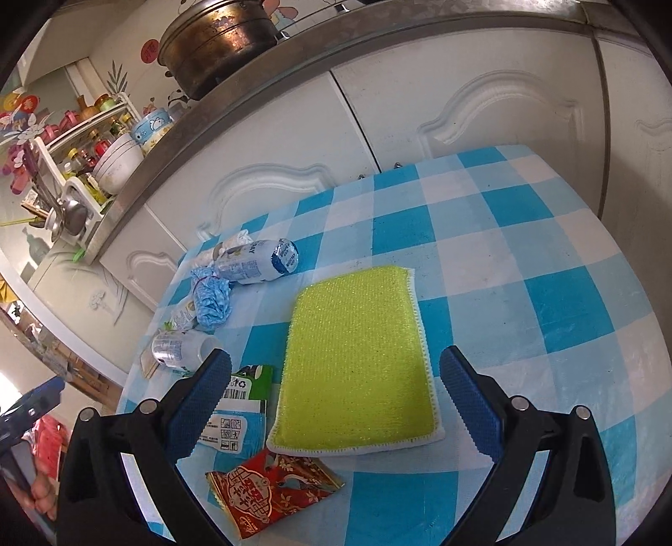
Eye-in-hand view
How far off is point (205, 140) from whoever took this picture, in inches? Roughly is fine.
12
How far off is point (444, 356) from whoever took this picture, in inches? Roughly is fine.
4
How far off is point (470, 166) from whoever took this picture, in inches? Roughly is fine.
10
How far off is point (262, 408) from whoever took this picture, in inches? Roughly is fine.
6
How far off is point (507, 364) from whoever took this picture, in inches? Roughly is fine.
5
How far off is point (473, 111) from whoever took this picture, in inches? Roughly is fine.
10
